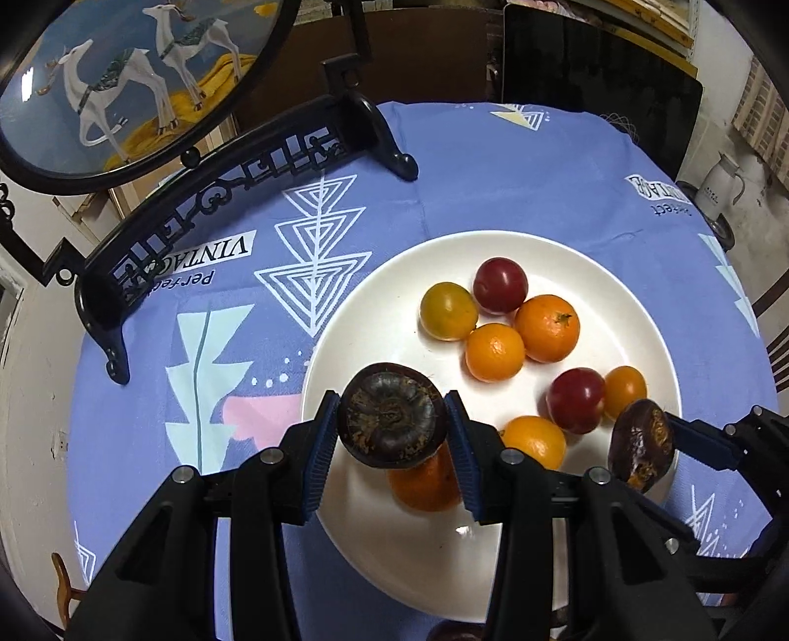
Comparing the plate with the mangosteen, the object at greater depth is the plate.
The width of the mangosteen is 4.0 cm.
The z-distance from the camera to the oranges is 16.3 cm.
